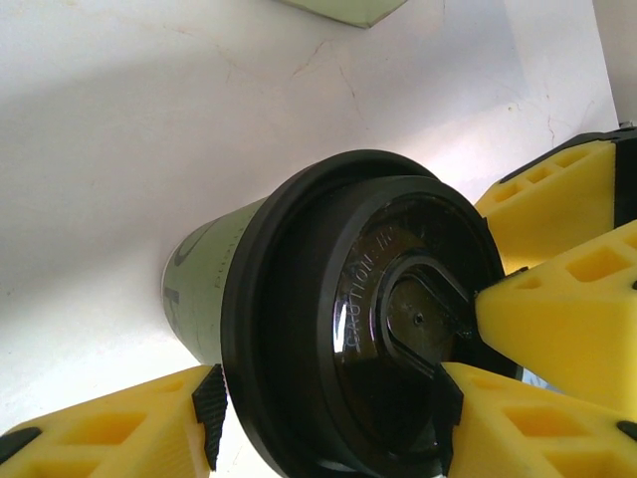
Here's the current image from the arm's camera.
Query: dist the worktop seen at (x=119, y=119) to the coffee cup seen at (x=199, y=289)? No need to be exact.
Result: 0.10 m
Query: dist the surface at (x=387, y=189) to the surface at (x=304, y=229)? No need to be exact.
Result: 0.02 m
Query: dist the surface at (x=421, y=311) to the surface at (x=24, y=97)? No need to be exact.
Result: 0.16 m
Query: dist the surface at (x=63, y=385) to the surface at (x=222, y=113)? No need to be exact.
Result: 0.14 m
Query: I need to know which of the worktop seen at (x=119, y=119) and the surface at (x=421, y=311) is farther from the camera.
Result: the worktop seen at (x=119, y=119)
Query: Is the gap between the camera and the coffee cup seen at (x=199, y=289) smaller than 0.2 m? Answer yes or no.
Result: yes
